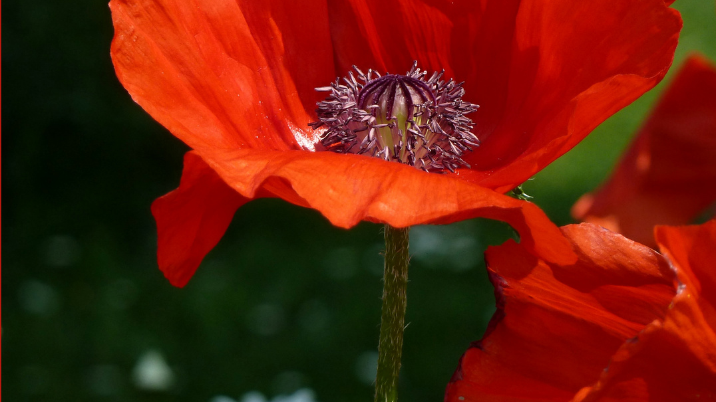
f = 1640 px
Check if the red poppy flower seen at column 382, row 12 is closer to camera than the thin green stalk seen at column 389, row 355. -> No
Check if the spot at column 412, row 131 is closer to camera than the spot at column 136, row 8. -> No
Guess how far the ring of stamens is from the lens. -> 378 mm
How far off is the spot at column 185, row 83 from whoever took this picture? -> 333 mm
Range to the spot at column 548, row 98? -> 357 mm
